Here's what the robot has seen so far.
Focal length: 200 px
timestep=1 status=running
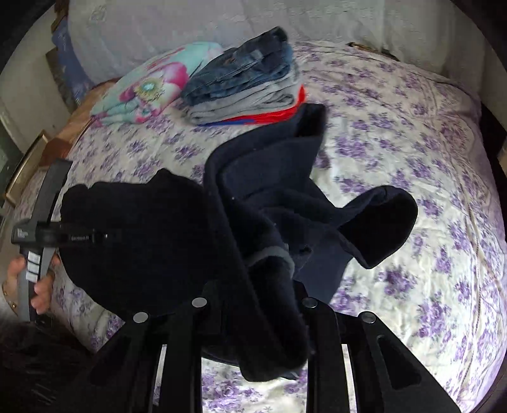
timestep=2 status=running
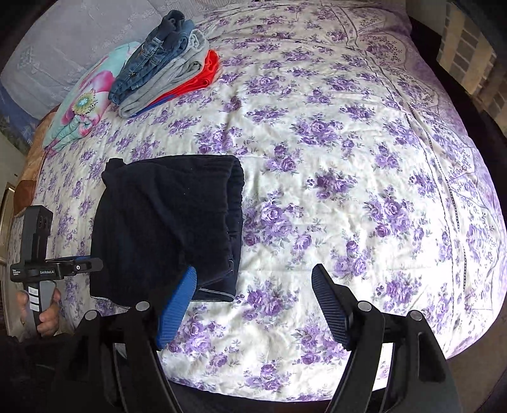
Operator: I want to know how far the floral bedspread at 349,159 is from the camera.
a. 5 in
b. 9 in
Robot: b
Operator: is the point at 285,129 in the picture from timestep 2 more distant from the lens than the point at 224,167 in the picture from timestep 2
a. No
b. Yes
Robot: b
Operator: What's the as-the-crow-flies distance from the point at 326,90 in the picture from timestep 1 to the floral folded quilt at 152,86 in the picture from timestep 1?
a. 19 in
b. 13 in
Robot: a
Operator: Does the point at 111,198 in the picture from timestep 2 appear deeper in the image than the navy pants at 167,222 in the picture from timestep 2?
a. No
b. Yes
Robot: b
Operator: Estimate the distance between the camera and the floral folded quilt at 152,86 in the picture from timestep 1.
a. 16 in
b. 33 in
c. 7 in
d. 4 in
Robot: a
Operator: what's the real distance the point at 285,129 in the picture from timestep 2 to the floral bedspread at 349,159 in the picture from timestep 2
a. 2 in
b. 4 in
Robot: b
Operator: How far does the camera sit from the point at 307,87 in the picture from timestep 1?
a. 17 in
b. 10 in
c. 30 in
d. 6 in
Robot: a
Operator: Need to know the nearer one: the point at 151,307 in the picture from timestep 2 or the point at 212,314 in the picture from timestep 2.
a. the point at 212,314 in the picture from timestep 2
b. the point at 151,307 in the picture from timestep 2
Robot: b
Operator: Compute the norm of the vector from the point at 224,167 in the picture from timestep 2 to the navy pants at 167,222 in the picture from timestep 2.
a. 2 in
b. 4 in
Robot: b
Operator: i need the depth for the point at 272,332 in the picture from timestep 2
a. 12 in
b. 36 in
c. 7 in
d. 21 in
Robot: c
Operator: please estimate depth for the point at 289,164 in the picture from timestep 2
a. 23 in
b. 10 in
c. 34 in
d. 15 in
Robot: b
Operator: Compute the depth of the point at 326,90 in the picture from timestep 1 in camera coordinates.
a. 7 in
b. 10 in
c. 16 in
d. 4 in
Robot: c
